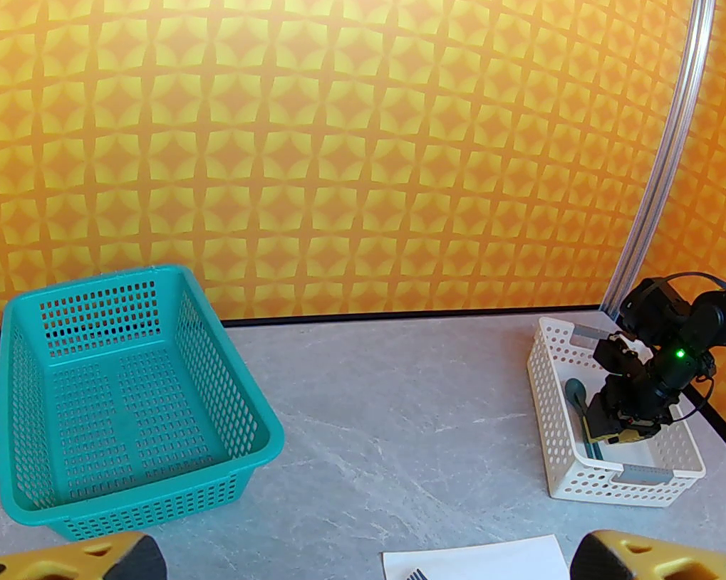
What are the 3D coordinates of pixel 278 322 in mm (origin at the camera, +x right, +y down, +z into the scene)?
(-130, 50, 729)

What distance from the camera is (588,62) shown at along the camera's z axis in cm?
65.6

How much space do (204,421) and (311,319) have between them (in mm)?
277

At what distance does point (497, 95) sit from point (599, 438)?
0.502m

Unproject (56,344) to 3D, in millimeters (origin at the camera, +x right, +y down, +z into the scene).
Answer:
(-403, 65, 528)

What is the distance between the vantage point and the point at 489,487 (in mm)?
497

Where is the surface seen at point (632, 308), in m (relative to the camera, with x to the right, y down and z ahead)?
(0.314, 0.017, 0.492)

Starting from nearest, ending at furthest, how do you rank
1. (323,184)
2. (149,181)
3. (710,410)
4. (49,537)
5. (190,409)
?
(49,537), (190,409), (149,181), (323,184), (710,410)

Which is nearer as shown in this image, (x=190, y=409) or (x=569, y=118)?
(x=190, y=409)

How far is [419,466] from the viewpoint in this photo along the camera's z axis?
0.511 metres

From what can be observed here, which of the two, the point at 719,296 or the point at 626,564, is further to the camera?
the point at 719,296

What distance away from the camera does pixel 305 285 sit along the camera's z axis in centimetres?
71.9

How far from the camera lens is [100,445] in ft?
1.470

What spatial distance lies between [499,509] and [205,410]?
1.147 feet

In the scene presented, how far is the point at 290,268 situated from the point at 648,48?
0.759 m

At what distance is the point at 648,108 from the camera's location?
28.72 inches

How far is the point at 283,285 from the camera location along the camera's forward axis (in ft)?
2.320

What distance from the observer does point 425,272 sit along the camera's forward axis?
2.550 feet

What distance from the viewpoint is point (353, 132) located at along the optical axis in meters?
0.621

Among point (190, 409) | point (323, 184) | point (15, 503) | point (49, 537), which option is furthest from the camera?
point (323, 184)

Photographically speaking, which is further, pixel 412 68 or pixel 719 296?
pixel 412 68

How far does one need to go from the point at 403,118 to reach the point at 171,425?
496mm

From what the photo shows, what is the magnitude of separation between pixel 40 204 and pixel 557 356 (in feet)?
2.557
